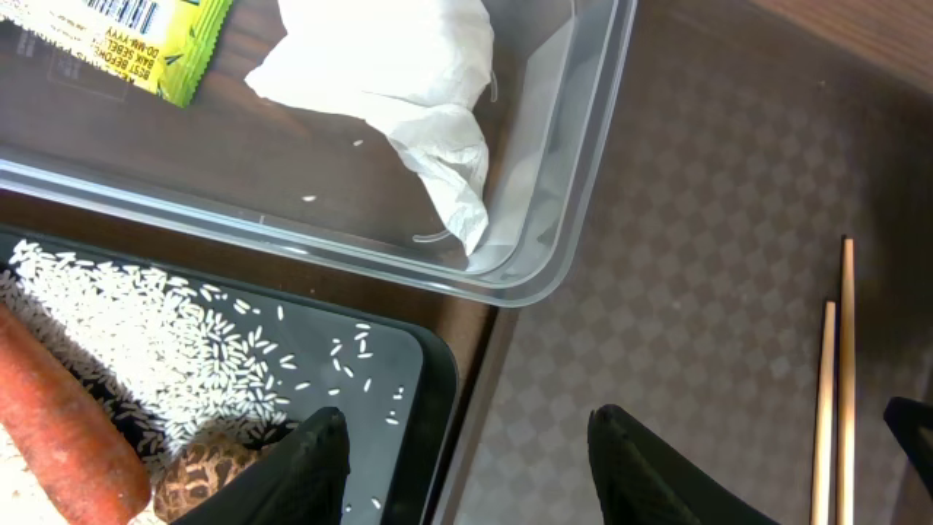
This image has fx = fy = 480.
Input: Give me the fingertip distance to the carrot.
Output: 6.8 inches
